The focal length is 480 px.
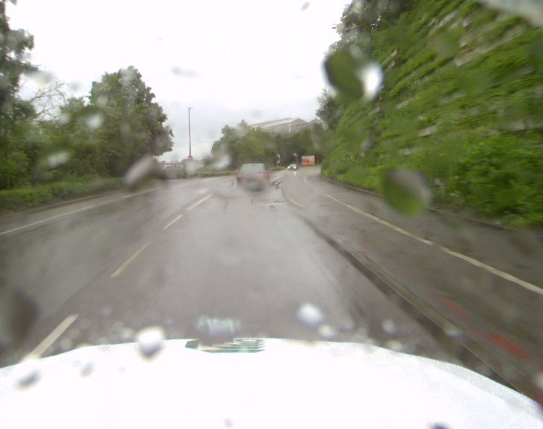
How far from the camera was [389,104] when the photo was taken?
24.5 metres

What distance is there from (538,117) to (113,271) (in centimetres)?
785

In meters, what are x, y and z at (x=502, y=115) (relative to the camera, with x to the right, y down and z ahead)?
(4.88, -2.16, 10.82)

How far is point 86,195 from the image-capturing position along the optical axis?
64.7 ft

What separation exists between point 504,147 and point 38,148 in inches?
630

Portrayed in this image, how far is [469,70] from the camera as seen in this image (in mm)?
12535

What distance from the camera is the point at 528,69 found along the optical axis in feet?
34.2

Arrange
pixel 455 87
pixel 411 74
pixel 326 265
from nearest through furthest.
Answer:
pixel 326 265 → pixel 455 87 → pixel 411 74

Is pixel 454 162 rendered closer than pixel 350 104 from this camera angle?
Yes

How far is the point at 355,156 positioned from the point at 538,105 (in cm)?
1725

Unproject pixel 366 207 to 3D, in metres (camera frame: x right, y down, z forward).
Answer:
(2.45, -0.25, 13.38)

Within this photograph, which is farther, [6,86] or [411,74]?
[411,74]

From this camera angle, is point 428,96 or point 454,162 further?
point 428,96

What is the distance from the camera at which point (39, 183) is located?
18.1m

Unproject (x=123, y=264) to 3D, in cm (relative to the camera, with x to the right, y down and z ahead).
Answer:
(-219, 71, 690)

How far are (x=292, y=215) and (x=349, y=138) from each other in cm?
1763

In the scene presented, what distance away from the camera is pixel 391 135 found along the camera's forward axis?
21858 millimetres

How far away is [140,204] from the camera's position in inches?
664

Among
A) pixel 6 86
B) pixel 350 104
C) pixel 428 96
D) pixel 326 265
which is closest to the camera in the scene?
pixel 326 265

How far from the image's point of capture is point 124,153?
26671 mm

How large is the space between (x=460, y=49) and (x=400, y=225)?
8.73m

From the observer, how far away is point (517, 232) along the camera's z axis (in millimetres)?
7929

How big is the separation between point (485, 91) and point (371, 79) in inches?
718
